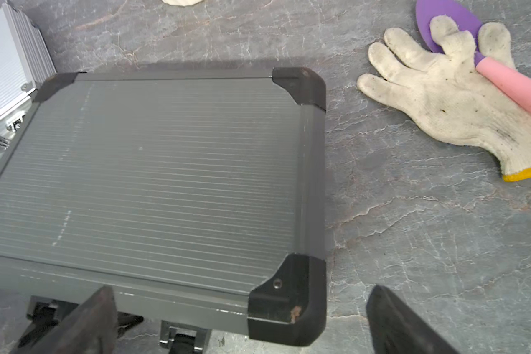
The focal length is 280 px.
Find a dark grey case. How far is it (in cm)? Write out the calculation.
Position in the image: (156, 185)
Edge pixels: (136, 75), (136, 314)
Apparent span = 314 − 75 = 239 px
Actual span ≈ 21.6 cm
Depth = focal length × actual span / apparent span = 280 × 21.6 / 239 = 25.3 cm
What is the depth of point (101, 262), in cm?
22.9
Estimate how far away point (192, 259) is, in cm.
22.0
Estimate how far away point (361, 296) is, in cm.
28.3
